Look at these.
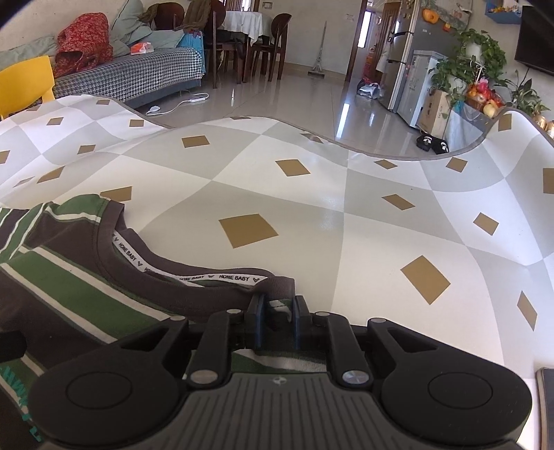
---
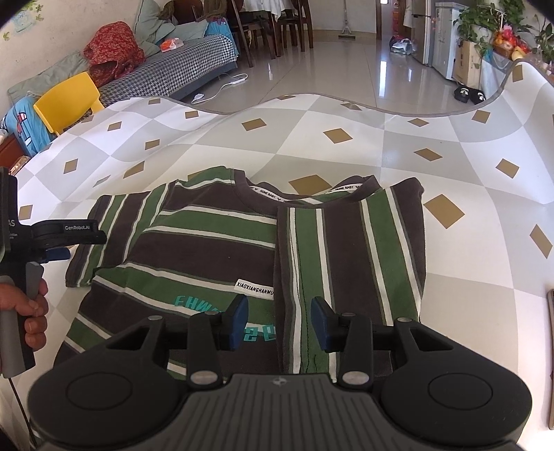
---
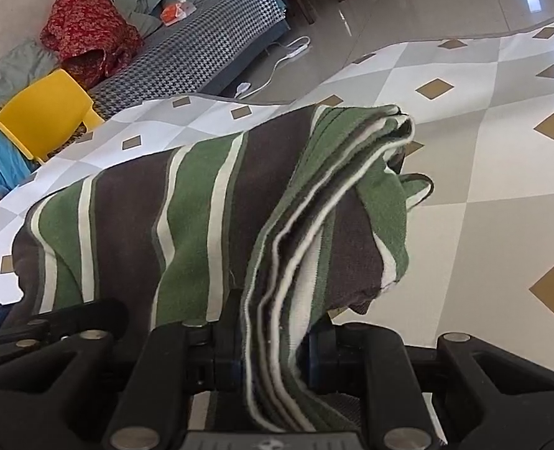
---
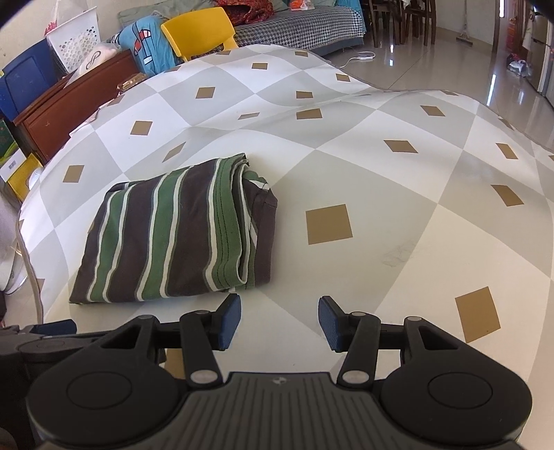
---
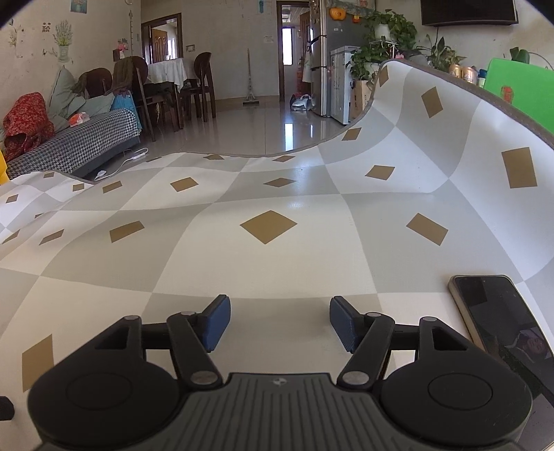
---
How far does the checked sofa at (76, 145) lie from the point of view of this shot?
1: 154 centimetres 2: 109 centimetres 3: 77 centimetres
2
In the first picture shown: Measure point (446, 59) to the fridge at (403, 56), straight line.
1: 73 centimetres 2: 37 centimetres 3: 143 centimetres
1
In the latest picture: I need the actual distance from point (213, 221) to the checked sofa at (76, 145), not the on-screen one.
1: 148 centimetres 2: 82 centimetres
1
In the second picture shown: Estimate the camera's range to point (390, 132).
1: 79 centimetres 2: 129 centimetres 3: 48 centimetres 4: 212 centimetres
3
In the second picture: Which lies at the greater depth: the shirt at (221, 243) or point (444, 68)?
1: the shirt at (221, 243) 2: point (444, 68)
2
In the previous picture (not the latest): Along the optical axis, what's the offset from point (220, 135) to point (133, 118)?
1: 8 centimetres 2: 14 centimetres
1
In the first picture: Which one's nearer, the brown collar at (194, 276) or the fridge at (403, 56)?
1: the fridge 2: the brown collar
2
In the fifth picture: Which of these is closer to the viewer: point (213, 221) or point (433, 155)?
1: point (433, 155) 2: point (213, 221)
2
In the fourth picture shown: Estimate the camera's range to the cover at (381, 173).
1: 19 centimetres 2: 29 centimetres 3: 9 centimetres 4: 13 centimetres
2
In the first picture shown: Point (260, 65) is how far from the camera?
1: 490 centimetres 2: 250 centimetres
2
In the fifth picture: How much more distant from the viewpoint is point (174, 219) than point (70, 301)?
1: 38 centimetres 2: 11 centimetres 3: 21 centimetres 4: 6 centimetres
2
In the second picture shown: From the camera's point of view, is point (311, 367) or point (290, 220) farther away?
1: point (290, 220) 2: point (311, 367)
1
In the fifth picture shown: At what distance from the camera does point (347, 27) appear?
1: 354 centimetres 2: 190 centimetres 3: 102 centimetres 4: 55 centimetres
2
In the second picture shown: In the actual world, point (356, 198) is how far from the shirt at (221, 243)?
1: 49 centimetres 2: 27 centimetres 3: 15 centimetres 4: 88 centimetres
3
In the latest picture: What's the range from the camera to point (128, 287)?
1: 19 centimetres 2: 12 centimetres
1
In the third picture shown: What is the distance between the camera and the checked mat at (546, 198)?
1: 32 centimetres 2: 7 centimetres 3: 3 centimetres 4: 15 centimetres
1
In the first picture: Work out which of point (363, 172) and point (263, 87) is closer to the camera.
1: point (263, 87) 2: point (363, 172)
2
